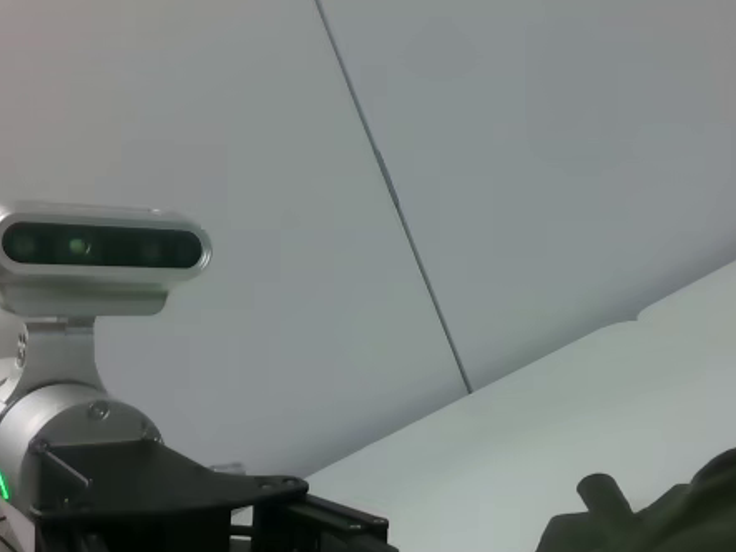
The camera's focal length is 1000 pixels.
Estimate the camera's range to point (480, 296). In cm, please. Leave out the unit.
92.1
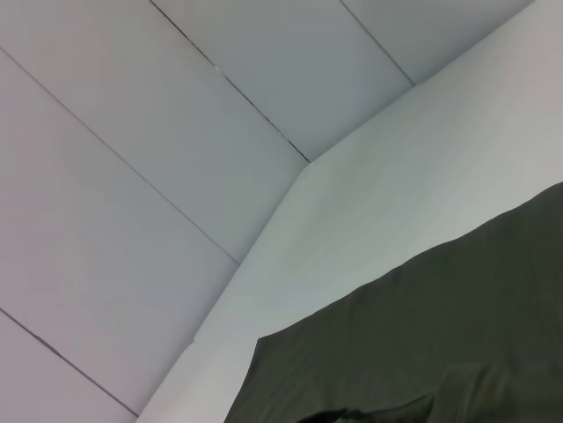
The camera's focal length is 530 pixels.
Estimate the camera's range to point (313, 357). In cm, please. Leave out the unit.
60.0
